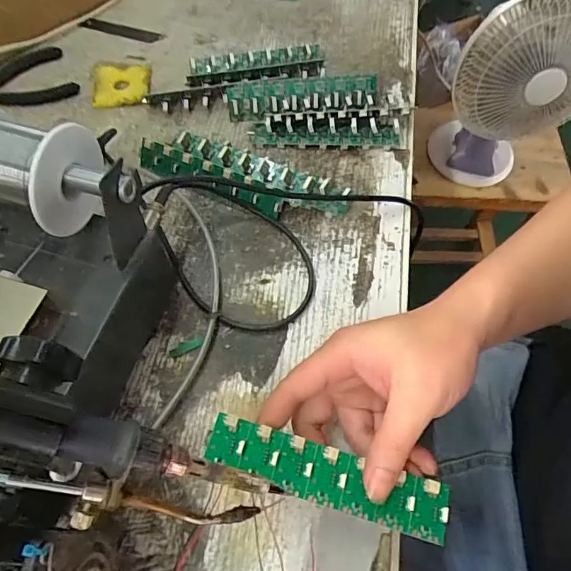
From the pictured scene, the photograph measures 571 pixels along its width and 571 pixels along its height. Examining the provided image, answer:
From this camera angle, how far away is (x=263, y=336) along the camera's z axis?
345 mm

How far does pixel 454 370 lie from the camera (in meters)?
0.256

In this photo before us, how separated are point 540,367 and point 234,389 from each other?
0.890ft

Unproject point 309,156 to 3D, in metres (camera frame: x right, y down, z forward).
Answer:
(0.022, -0.118, 0.427)

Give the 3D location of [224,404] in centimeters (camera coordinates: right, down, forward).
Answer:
(-4.2, 8.2, 32.2)

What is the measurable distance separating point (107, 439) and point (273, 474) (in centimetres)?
10.7

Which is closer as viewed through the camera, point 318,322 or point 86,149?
point 86,149

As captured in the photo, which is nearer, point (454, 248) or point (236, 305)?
point (236, 305)

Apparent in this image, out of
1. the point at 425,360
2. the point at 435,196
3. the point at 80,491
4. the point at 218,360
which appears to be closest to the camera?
the point at 80,491

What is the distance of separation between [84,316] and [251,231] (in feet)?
0.513

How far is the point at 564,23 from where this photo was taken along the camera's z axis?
54.4 centimetres

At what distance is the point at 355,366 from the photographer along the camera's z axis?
0.872ft

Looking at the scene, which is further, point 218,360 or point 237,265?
point 237,265

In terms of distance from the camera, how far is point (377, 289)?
36.4cm

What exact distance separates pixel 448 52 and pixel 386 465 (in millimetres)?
1077

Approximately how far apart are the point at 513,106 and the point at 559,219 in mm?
377

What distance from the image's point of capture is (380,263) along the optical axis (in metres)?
0.375

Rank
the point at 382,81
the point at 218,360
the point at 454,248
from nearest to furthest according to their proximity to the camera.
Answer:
the point at 218,360 → the point at 382,81 → the point at 454,248

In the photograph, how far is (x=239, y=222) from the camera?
0.394 meters

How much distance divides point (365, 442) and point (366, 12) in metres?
0.471

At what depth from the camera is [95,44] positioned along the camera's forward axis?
19.73 inches

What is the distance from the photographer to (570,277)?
0.344 meters

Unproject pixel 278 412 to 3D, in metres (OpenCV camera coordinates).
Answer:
(-0.004, 0.074, 0.270)
